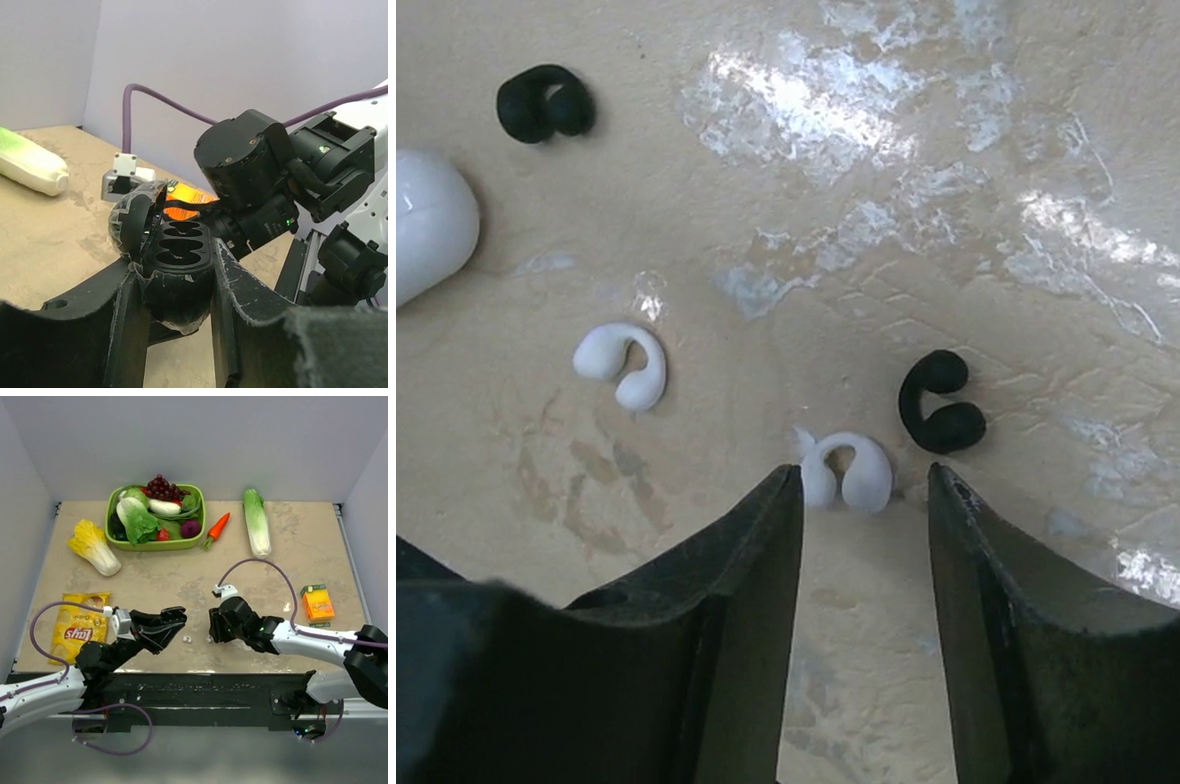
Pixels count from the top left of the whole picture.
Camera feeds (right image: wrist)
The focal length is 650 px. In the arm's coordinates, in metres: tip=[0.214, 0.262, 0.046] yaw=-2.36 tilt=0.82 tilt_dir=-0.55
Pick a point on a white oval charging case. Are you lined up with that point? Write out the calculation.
White oval charging case: pixel (396, 229)
Spot straight below the gripper: (891, 458)
Offset right in the picture ≈ -0.144 m
Offset up in the picture ≈ 0.065 m
Picture right, in the arm's axes = (cos(yaw), sin(yaw)) = (cos(-2.36), sin(-2.36)) = (-0.710, -0.704)
Picture up, in the arm's axes = (-sin(yaw), cos(yaw)) = (0.704, -0.710)
Move = offset right * picture right + offset up * picture up = -0.144 * (-0.710, -0.704) + 0.065 * (0.704, -0.710) = (0.148, 0.055) m
Target = tip + move = (0.214, 0.262) + (0.148, 0.055) = (0.362, 0.317) m
Distance to move = sqrt(0.148^2 + 0.055^2) = 0.158 m
Lined up (within 0.02 m)? 0.158 >= 0.02, so no
